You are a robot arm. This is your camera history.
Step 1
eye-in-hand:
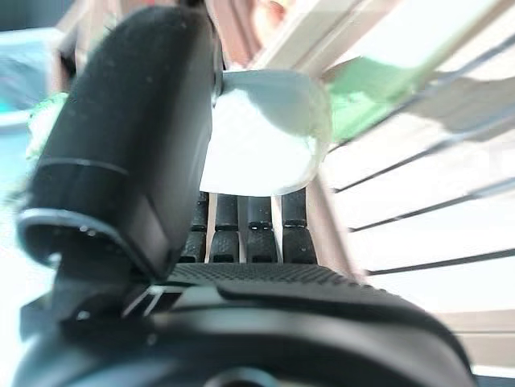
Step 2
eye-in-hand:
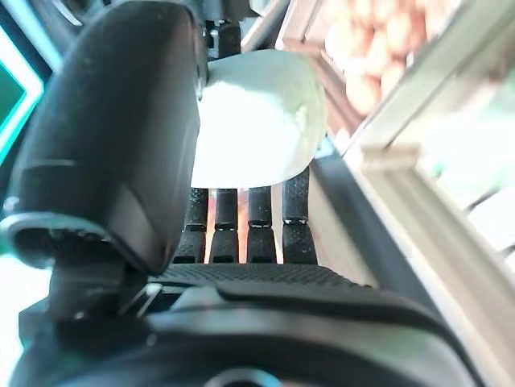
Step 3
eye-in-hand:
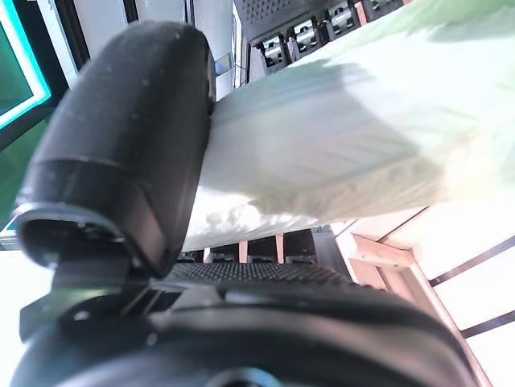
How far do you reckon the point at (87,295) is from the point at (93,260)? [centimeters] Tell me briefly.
Approximately 0.7 centimeters.
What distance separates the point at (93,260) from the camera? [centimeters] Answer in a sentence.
The camera is 5.3 centimeters from the point at (93,260).
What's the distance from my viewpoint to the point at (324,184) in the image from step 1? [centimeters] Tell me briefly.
43.1 centimeters.
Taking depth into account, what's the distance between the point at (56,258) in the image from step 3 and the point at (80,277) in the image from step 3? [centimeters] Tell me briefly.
roughly 0.7 centimeters
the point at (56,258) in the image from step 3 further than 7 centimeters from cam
no
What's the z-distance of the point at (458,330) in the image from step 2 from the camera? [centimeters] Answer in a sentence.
I'd say 26.6 centimeters.
